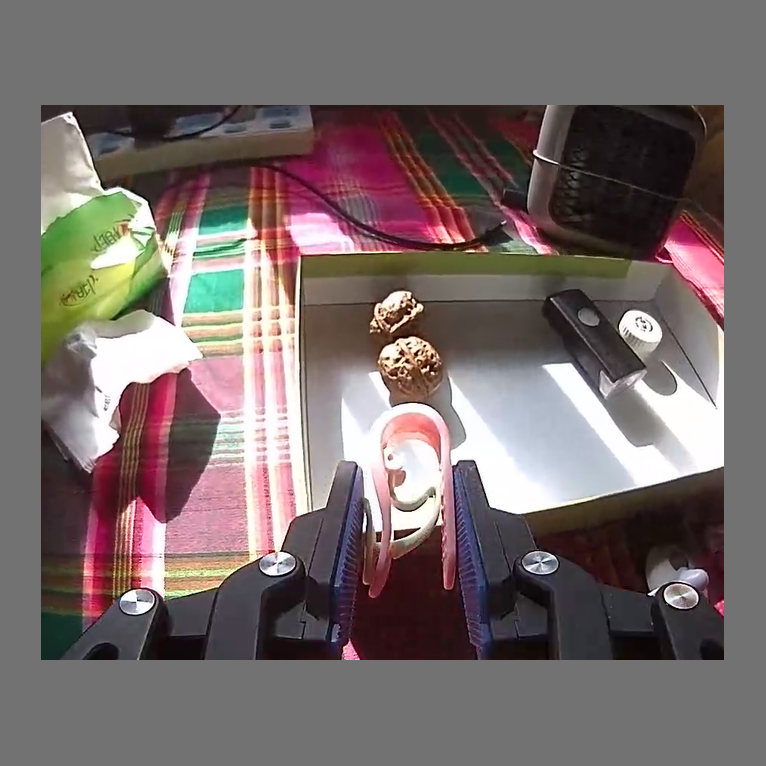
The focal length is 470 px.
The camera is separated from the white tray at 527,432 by 21.3 centimetres.
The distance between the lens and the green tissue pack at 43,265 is 20.6 centimetres.
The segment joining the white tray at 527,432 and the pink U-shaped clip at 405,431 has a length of 10.9 centimetres.
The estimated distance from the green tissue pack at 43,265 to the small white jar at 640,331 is 34.4 centimetres.
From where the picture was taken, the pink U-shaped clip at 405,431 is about 12.5 centimetres away.
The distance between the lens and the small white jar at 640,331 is 23.8 centimetres.
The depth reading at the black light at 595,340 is 22.5 centimetres.
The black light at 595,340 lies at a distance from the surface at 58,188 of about 31.1 centimetres.
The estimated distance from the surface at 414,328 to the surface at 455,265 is 5.1 centimetres.
